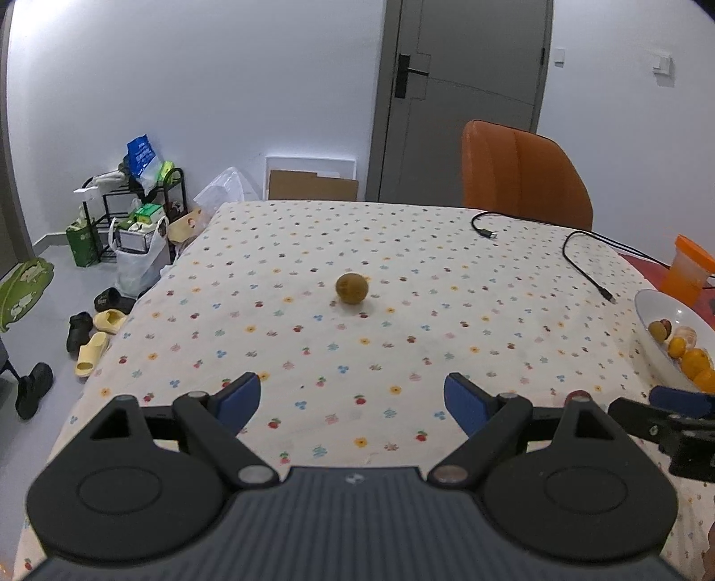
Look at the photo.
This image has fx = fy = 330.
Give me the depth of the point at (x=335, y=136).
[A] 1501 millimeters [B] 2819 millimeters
[A]
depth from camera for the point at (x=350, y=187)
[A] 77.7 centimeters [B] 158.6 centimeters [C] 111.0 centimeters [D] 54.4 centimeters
[B]
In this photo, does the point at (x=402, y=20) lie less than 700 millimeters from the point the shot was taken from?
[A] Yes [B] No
[B]
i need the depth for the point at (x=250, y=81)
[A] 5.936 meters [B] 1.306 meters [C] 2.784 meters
[B]
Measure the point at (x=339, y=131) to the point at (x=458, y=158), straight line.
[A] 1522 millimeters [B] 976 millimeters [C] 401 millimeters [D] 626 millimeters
[D]
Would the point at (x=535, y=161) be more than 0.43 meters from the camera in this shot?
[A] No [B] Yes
[B]
